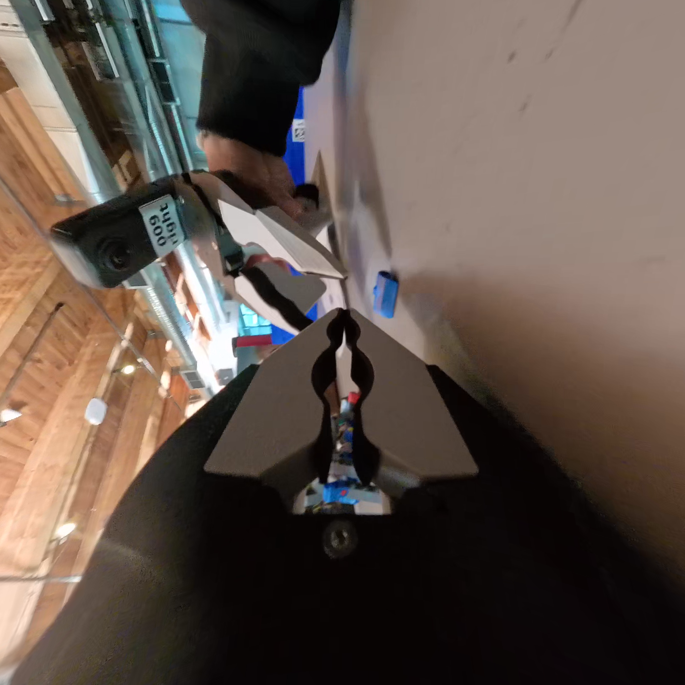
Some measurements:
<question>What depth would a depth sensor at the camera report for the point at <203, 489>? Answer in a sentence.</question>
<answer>In this image, the depth of the point at <203, 489> is roughly 6.1 cm.</answer>
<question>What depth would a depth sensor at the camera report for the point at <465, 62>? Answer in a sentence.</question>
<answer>In this image, the depth of the point at <465, 62> is roughly 8.5 cm.</answer>
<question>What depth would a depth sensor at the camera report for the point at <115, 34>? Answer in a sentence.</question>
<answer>In this image, the depth of the point at <115, 34> is roughly 375.2 cm.</answer>
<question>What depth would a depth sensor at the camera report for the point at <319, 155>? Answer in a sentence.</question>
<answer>In this image, the depth of the point at <319, 155> is roughly 37.5 cm.</answer>
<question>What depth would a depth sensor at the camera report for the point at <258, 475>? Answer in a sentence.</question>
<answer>In this image, the depth of the point at <258, 475> is roughly 6.4 cm.</answer>
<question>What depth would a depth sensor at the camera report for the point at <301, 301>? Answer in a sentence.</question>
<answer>In this image, the depth of the point at <301, 301> is roughly 23.3 cm.</answer>
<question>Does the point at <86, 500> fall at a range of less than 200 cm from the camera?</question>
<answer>No</answer>
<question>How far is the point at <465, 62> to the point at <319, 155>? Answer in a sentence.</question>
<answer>A straight line from the point at <465, 62> to the point at <319, 155> would be 33.8 cm long.</answer>
